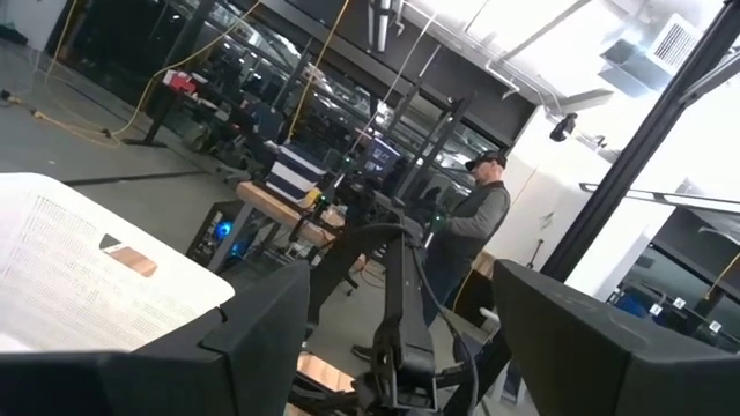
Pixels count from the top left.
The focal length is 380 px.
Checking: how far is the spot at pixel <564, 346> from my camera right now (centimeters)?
about 7.4 centimeters
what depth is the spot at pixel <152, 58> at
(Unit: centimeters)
about 440.1 centimeters
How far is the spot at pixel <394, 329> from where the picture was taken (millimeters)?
about 454 millimeters
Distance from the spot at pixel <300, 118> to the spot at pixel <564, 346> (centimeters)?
about 467.9 centimeters
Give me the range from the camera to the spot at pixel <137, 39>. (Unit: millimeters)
about 4379 millimeters
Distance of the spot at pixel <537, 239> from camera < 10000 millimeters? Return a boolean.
true
